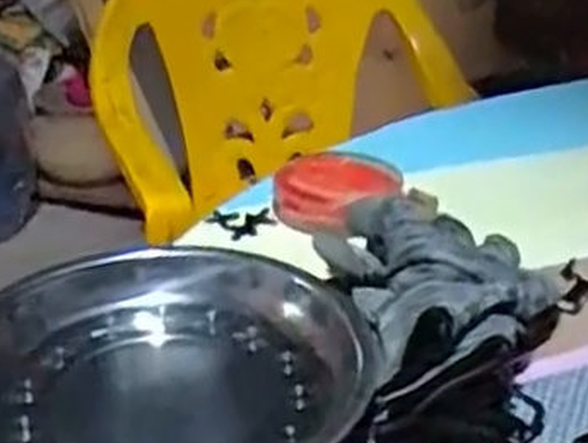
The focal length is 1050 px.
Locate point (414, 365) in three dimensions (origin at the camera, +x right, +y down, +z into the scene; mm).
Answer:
(48, 57, 425)

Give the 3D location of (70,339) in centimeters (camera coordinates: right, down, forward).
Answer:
(-11.0, 5.8, 52.3)

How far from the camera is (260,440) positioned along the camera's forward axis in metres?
0.453

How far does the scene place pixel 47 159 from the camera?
2555 mm

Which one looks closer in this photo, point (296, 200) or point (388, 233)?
point (388, 233)

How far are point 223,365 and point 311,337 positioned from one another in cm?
4.7

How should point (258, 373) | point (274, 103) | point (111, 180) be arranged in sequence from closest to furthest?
point (258, 373) < point (274, 103) < point (111, 180)

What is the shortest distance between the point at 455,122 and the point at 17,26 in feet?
7.118

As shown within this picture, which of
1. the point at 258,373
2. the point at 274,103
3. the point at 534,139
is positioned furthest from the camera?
the point at 274,103

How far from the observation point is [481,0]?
8.495 feet

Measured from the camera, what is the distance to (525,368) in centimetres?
50.5

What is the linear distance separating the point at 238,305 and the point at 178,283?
32 mm

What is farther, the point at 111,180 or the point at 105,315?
the point at 111,180

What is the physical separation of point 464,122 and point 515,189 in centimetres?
11.6

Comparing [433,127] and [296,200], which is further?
[433,127]

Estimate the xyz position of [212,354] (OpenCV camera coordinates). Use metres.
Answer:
(-0.039, 0.064, 0.509)

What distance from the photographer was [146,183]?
129.9cm

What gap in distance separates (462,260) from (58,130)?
87.74 inches

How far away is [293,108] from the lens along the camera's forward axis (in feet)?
5.605

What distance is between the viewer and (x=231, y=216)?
25.77 inches

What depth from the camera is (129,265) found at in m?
0.540

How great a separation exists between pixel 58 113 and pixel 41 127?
6.6 cm

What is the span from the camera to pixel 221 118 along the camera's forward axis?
66.10 inches
